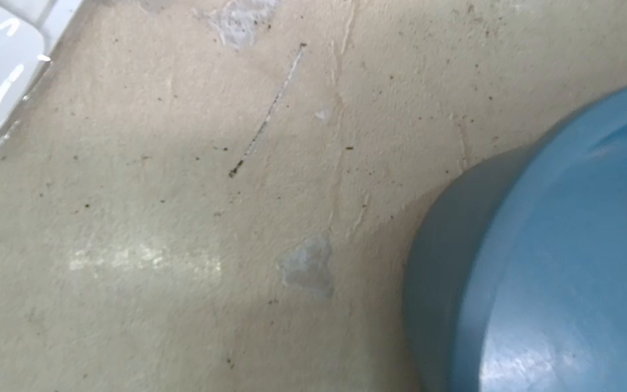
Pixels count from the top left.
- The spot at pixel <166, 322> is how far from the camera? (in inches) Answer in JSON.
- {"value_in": 5.0}
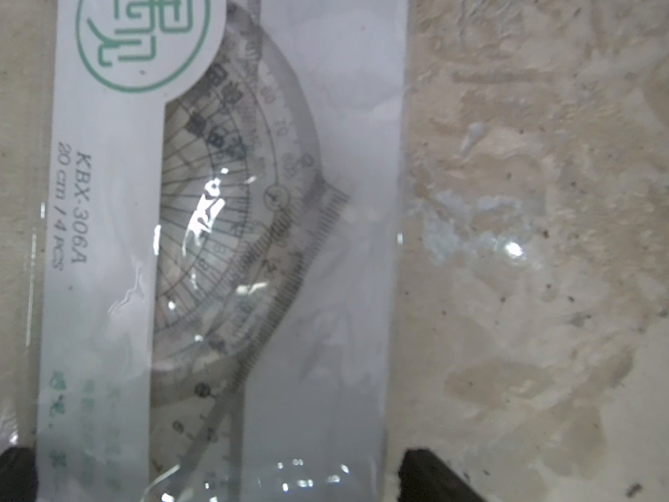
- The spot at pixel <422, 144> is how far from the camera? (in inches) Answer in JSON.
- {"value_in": 4.3}
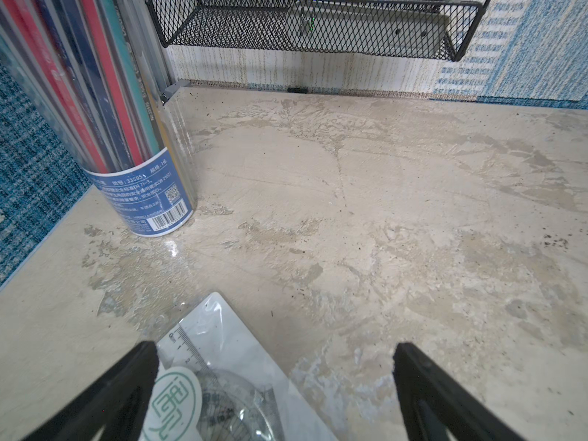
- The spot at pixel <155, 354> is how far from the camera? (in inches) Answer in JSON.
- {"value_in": 3.5}
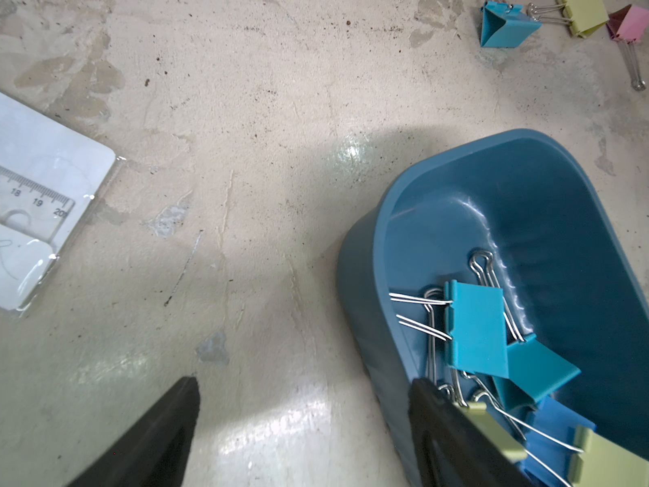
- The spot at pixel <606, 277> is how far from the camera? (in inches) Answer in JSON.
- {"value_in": 6.7}
